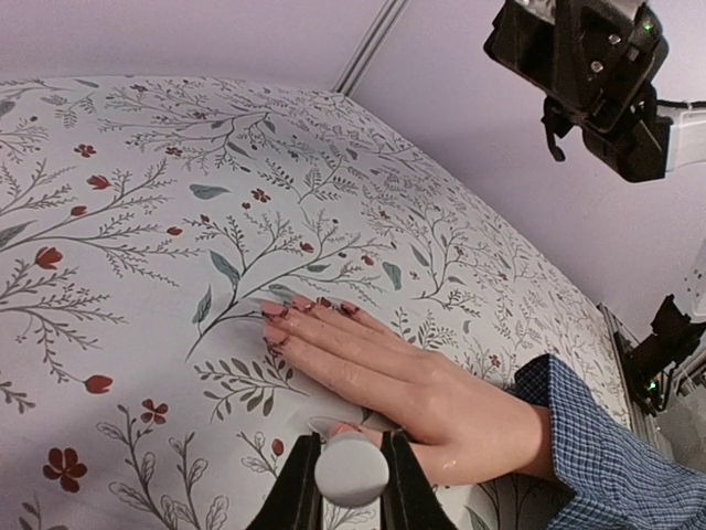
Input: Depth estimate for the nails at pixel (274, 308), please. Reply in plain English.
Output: From the viewpoint of this photo, the nails at pixel (274, 308) is 18.3 centimetres away.
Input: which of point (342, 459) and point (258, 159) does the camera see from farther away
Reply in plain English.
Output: Comparing how far point (342, 459) and point (258, 159) are from the camera, the farther is point (258, 159).
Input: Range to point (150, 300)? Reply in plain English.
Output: Point (150, 300) has a depth from the camera of 16.9 centimetres.
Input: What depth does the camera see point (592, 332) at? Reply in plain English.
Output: The camera is separated from point (592, 332) by 50.4 centimetres.
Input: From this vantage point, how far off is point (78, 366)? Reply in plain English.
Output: Point (78, 366) appears at a camera distance of 12.5 centimetres.
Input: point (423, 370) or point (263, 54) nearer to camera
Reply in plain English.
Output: Weighing point (423, 370) against point (263, 54) for camera distance, the nearer is point (423, 370).
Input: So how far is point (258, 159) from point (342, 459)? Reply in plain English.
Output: Going straight from point (258, 159) to point (342, 459) covers 30.6 centimetres.
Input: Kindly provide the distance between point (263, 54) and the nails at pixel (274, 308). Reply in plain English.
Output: The direct distance between point (263, 54) and the nails at pixel (274, 308) works out to 49.8 centimetres.
